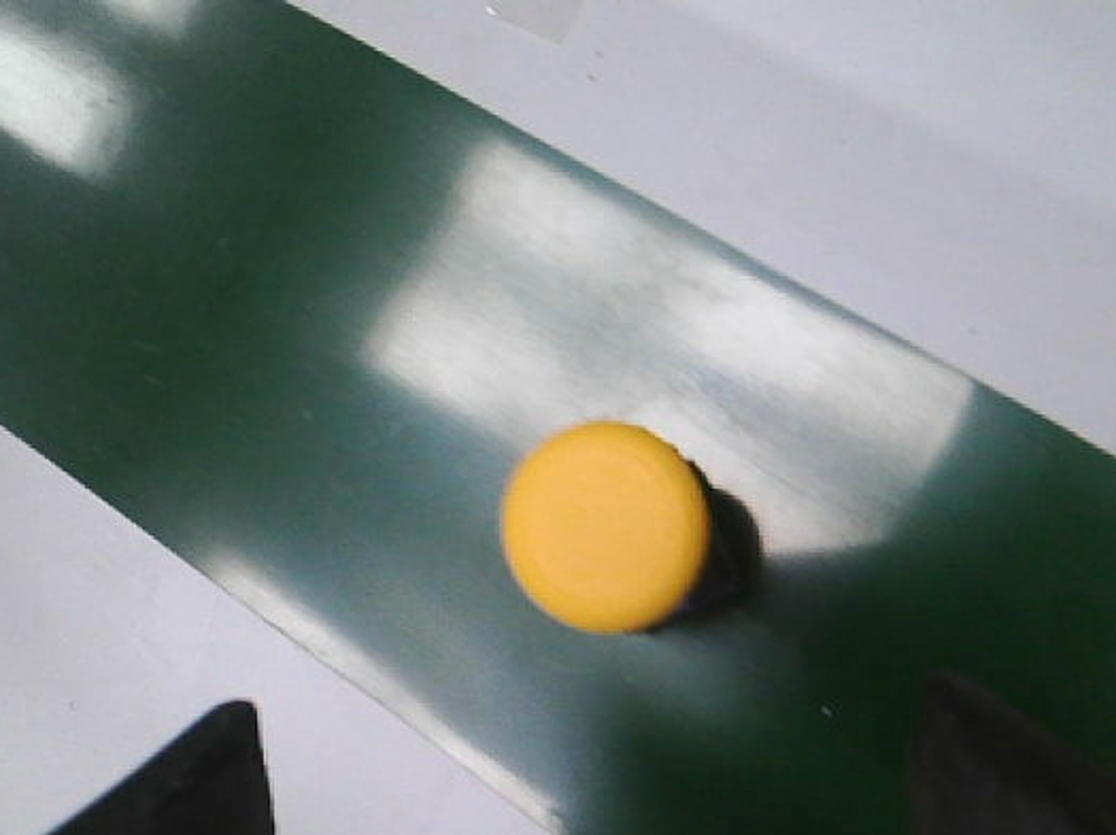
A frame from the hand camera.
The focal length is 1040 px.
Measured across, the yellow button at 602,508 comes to 3.4 centimeters.
